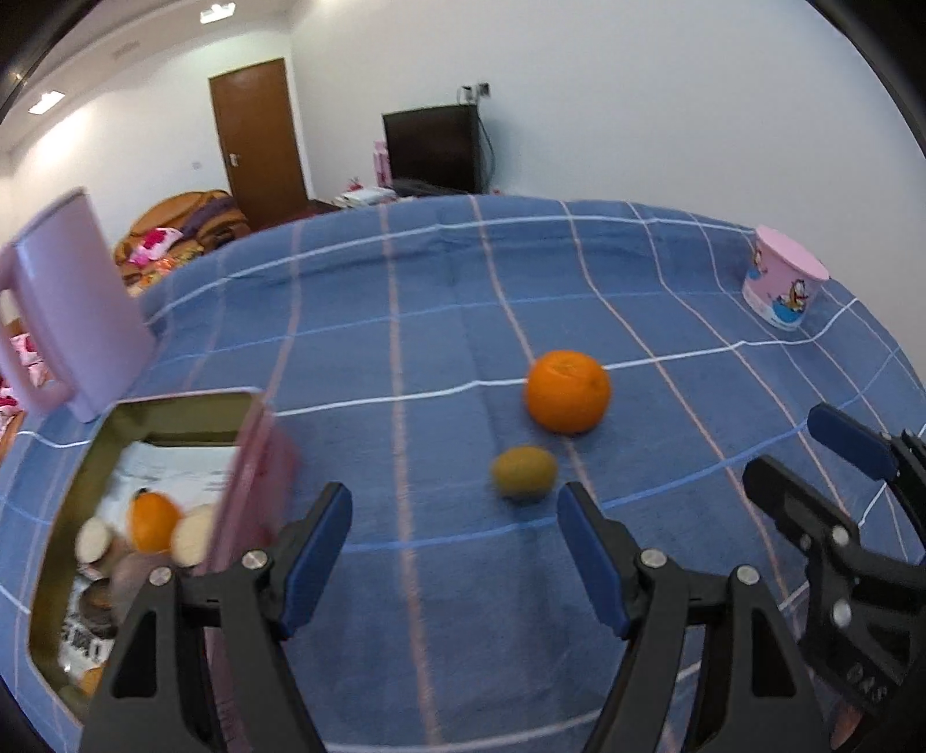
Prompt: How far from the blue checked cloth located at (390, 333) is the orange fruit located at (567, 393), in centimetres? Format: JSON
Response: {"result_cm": 14.4}

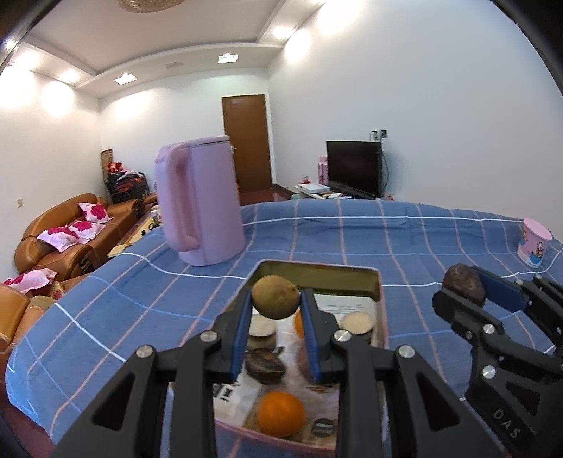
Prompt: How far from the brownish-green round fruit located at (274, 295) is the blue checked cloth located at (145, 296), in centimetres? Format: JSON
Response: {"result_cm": 26.4}

